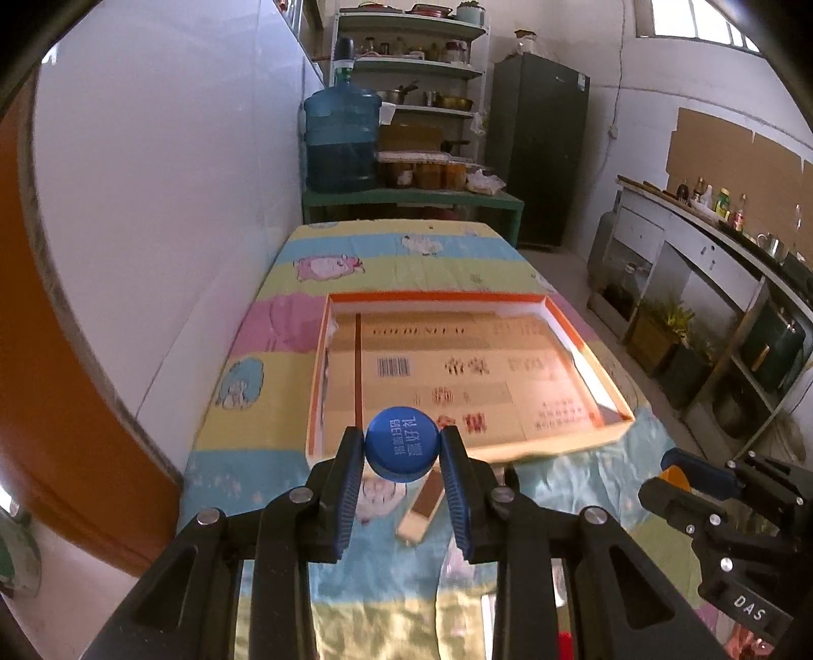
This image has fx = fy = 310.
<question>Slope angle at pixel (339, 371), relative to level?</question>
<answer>4 deg</answer>
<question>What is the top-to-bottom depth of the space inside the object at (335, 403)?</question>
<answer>0.027m</answer>
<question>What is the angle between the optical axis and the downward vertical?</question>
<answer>54 deg</answer>
